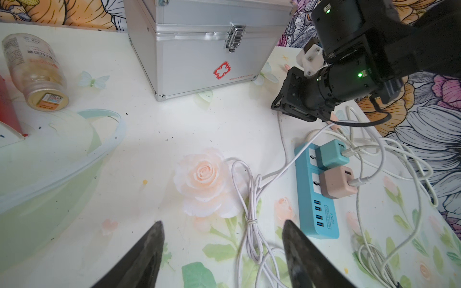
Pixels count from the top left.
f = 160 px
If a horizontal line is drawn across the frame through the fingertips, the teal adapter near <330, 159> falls above it.
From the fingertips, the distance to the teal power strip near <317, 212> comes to 24cm.
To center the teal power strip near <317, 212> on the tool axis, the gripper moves 15cm to the right and 13cm down.
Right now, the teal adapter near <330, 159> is 27cm from the gripper tips.
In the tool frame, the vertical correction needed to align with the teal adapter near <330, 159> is 7cm down.
